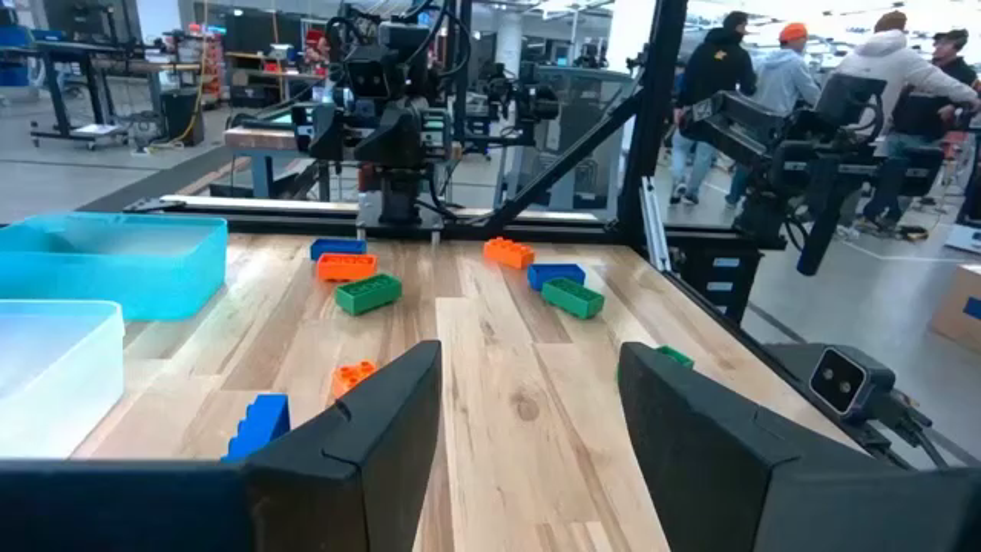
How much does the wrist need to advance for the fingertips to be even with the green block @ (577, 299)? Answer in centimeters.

Approx. 40 centimeters.

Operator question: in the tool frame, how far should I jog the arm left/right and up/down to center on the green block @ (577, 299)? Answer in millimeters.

78 millimeters right / 149 millimeters down.

